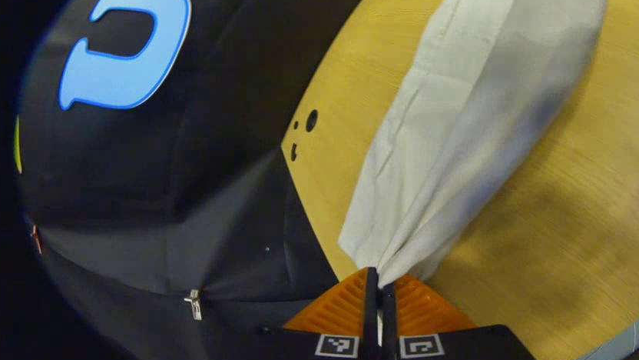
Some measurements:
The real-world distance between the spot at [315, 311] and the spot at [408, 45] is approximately 37.4 centimetres.
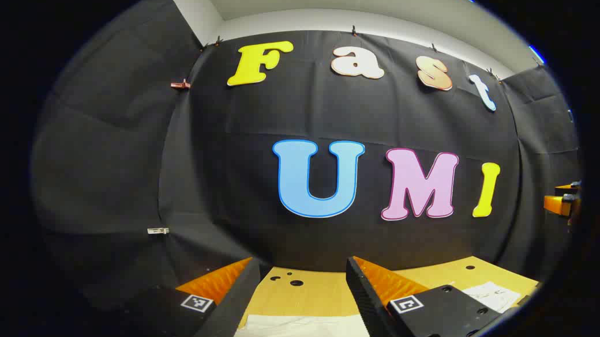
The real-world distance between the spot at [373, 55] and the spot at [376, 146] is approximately 48.2 centimetres.
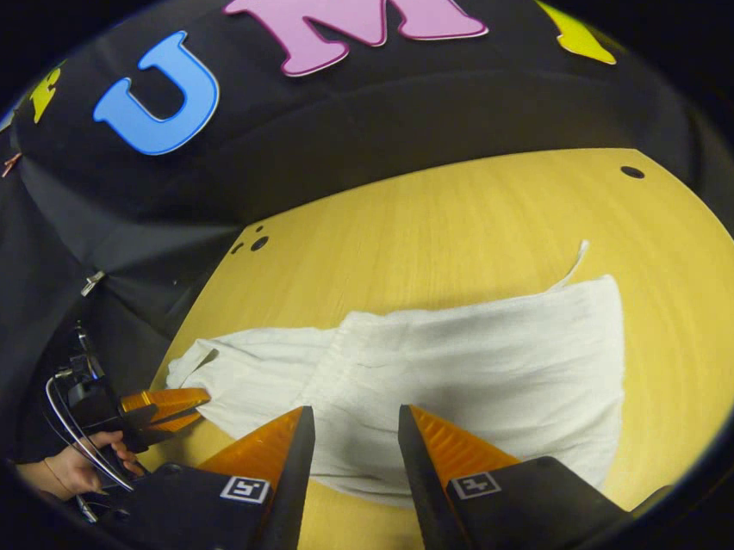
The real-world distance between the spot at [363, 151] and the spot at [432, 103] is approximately 18.7 centimetres.
